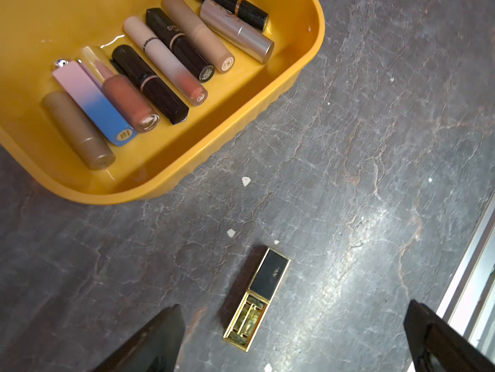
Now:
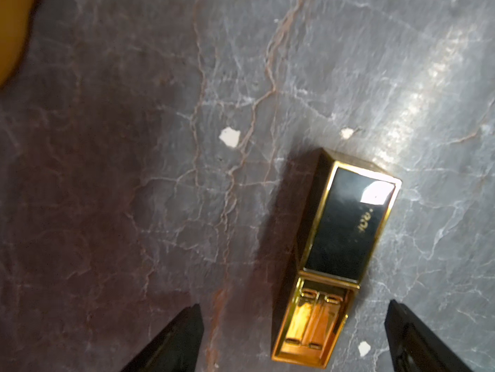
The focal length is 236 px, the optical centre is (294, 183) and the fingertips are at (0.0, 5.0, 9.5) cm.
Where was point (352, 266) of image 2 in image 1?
[268, 292]
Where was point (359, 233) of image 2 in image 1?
[273, 277]
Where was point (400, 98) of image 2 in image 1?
[297, 233]
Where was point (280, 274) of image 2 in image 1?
[233, 304]
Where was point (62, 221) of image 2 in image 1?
[141, 252]
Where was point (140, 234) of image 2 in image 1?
[174, 267]
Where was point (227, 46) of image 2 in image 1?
[240, 202]
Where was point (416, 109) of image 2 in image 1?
[303, 239]
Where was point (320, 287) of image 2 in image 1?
[253, 300]
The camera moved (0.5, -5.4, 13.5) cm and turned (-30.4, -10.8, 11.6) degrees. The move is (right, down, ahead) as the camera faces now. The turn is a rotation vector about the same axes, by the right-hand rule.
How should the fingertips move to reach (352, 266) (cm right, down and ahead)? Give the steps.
Match in image 1: (268, 292)
Lens distortion: small, but non-square pixels can throw off triangulation
Estimated depth ~ 8.0 cm
Right of the camera ~ 2.0 cm
Down from the camera ~ 2.6 cm
From the fingertips = (right, down, depth) - fingertips = (2.0, 2.6, 8.0) - (0.0, 5.0, 9.5) = (2.0, -2.4, -1.5) cm
Between the fingers? no
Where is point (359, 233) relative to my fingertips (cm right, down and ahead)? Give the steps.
Match in image 1: (273, 277)
Lens distortion: small, but non-square pixels can throw off triangulation
Estimated depth ~ 7.7 cm
Right of the camera = (x - centre x) * depth / focal length = (359 - 294) * 7.7 / 236 = 2.1 cm
Down from the camera = (y - centre y) * depth / focal length = (233 - 183) * 7.7 / 236 = 1.6 cm
From the fingertips = (right, down, depth) - fingertips = (2.1, 1.6, 7.7) - (0.0, 5.0, 9.5) = (2.1, -3.4, -1.8) cm
Between the fingers? no
